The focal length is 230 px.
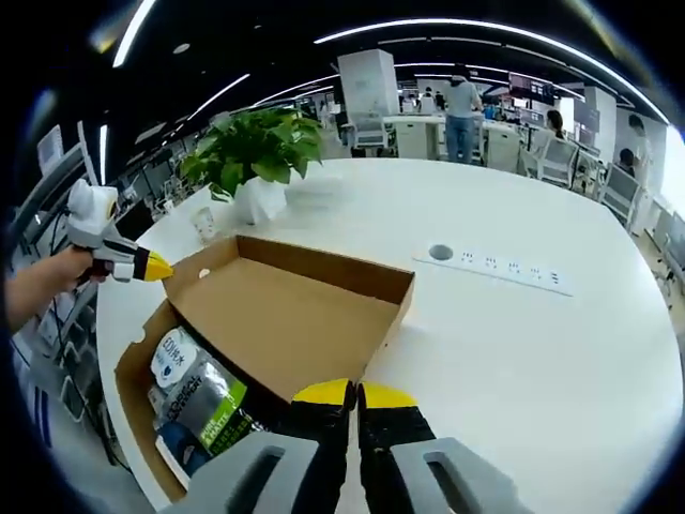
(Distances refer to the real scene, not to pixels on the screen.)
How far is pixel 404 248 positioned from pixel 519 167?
2.890 meters

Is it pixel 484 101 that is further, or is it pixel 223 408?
pixel 484 101

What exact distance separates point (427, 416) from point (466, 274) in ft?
0.699

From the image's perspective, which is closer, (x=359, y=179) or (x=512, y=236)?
(x=512, y=236)

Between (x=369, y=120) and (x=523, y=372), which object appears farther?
(x=369, y=120)

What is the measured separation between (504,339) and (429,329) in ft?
0.325

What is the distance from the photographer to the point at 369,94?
385.3 centimetres

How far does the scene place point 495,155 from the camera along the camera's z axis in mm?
2138

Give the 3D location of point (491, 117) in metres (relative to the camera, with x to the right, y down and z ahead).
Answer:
(3.077, -3.510, 3.387)

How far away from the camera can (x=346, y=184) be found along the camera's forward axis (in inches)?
25.96

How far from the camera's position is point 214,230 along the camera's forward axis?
0.579m

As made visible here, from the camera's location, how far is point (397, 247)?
1.258 ft

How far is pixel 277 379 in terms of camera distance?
15.4cm

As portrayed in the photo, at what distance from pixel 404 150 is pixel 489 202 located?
2660mm

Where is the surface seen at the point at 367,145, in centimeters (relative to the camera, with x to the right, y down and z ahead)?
(20.3, -181.0, 276.9)

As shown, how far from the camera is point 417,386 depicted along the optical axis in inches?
8.24

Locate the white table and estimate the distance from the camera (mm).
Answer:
(514, 343), 215 mm

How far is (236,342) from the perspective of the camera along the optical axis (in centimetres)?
18.8

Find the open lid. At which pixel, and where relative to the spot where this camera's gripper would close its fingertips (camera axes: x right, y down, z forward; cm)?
(294,316), offset (-7.0, -1.4, 9.3)
